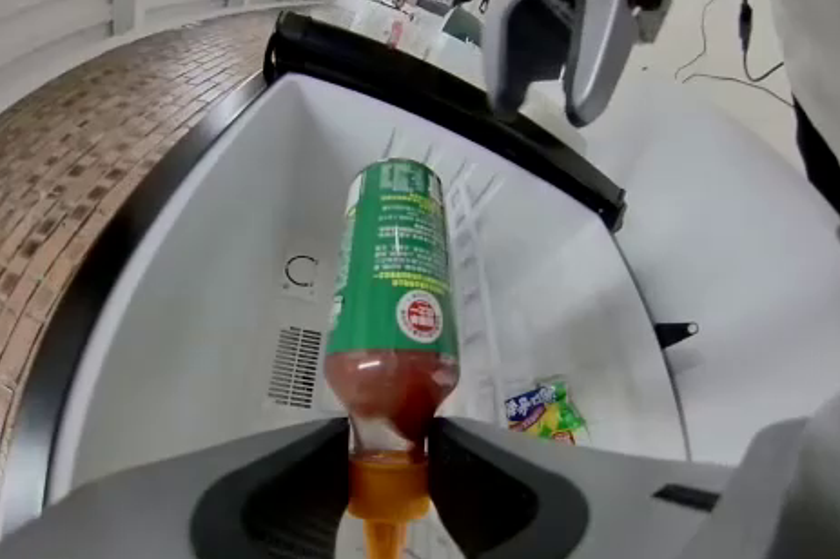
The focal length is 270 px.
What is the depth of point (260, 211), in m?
0.228
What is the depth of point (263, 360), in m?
0.273
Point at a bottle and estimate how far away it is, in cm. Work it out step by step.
Pixel: (392, 362)
Endpoints: (325, 368), (458, 368)
Span in the image = 458 − 325 = 133 px
Physical span ≈ 5.4 cm
Depth = focal length × physical span ÷ span in the image = 270 × 5.4 ÷ 133 = 11.0 cm
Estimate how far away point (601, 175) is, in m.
0.289
